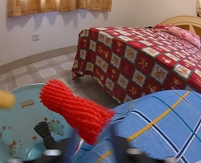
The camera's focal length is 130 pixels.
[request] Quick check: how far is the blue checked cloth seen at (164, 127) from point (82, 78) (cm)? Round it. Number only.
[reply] 122
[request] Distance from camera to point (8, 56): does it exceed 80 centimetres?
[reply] Yes.
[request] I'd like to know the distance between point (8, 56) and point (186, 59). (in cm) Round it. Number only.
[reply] 181
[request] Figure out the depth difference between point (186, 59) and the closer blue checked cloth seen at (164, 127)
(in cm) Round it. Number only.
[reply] 45
